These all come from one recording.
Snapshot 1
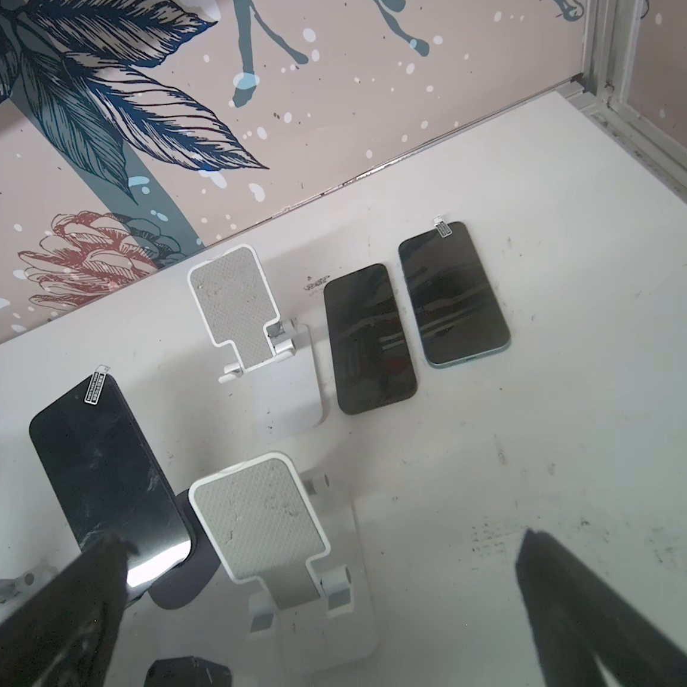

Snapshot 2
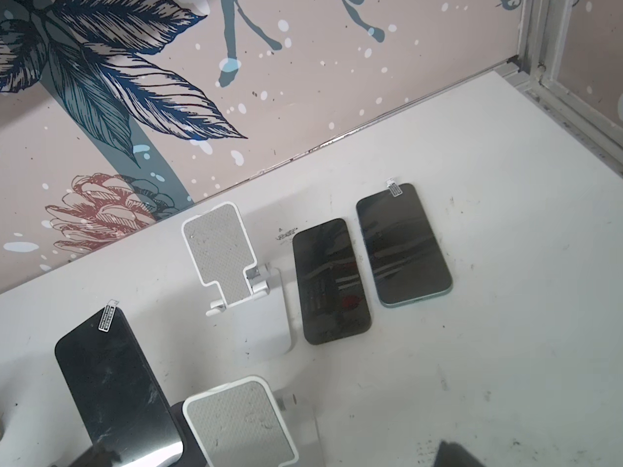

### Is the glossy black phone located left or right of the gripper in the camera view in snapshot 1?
Left

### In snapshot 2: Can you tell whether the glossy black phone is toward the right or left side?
Right

